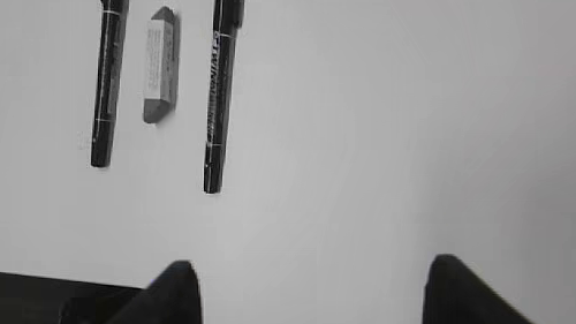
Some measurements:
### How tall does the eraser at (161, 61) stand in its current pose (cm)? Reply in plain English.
It's 1.6 cm tall.

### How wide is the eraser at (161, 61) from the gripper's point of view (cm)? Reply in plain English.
It measures about 1.8 cm.

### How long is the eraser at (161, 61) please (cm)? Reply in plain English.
Looks like 6.3 cm.

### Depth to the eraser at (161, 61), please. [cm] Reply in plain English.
Around 31.5 cm.

